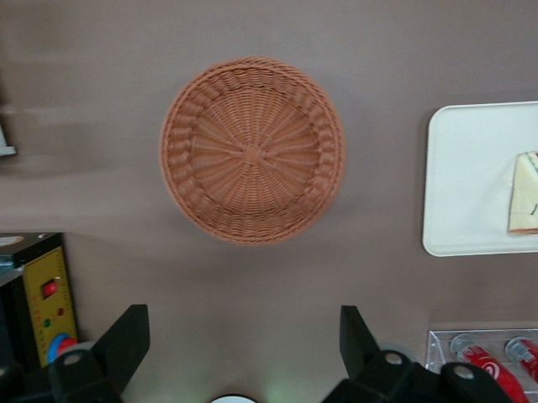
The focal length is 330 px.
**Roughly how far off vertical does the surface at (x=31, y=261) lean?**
2°

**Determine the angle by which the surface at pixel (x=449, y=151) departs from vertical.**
89°

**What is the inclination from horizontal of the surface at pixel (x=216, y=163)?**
2°

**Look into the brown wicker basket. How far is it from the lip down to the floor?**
4.8 centimeters

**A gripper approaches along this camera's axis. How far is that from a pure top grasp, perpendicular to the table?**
12°

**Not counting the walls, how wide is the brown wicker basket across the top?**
27.3 centimeters

